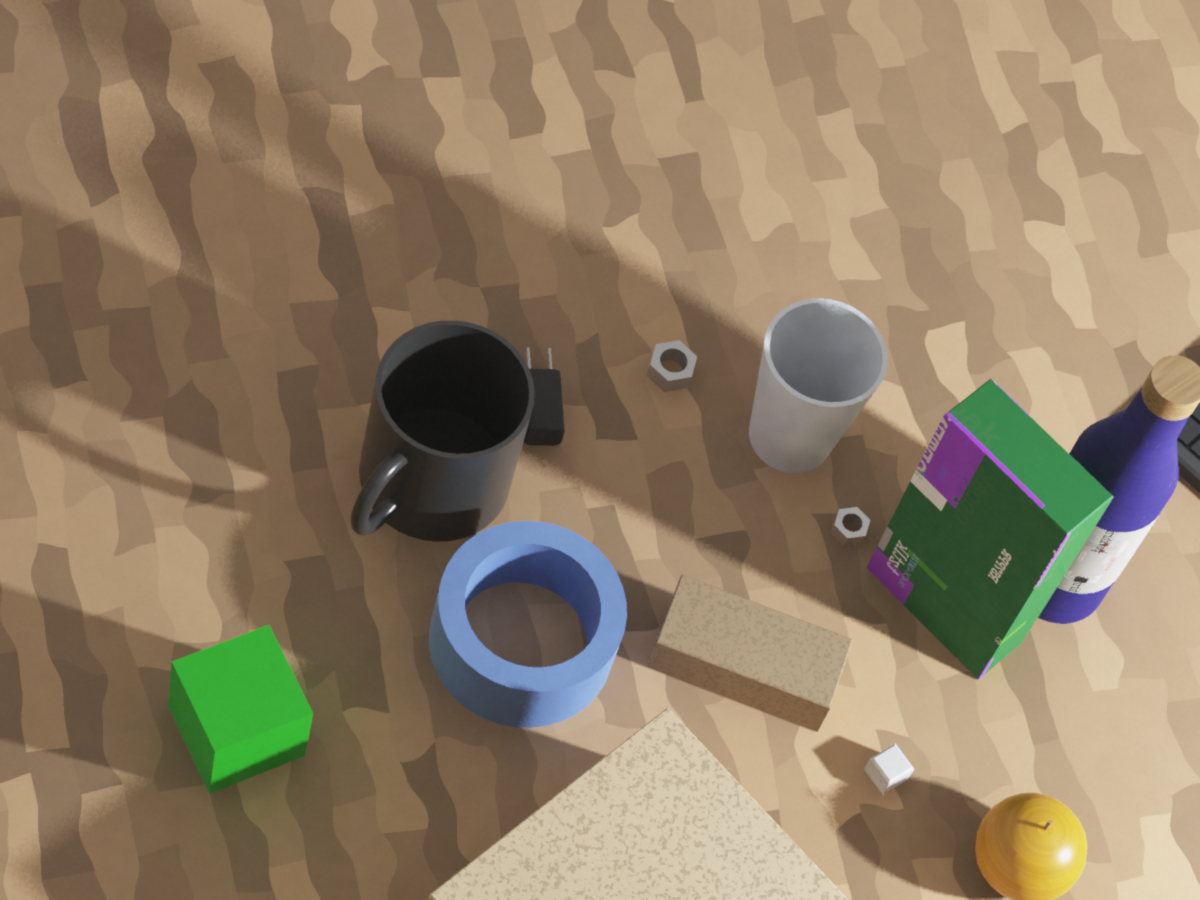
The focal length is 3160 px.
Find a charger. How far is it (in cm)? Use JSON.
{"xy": [545, 406], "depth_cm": 183.8}
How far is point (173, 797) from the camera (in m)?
1.705
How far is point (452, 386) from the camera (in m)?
1.821
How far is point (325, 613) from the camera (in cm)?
177.3
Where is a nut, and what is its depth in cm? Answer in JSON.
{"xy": [676, 355], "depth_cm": 188.5}
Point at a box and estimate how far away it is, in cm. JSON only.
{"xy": [987, 528], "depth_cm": 171.8}
